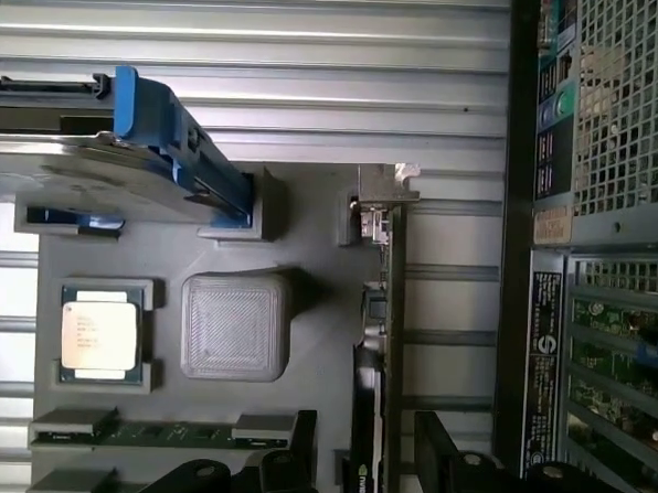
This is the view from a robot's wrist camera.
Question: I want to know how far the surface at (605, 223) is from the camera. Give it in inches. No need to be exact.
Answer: 7 in.

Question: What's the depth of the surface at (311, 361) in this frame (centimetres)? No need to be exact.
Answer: 25 cm.

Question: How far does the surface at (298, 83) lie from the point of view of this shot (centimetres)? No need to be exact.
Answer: 26 cm.

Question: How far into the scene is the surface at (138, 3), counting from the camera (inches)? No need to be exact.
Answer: 10 in.

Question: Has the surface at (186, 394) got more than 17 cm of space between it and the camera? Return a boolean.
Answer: True

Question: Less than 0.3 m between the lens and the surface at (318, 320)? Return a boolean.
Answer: True

